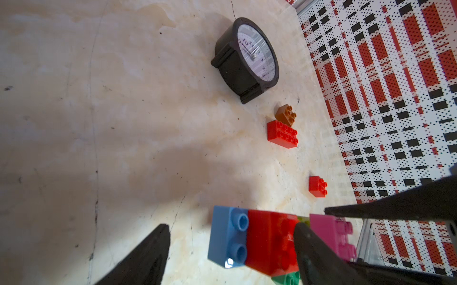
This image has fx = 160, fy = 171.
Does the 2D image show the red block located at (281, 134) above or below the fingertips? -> above
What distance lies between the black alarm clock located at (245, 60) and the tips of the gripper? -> 19.4 cm
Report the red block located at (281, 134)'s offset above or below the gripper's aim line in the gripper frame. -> 2.4 cm down
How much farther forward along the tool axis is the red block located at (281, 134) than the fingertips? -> 18.4 cm
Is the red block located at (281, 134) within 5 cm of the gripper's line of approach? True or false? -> false
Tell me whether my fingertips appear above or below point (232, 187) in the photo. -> below
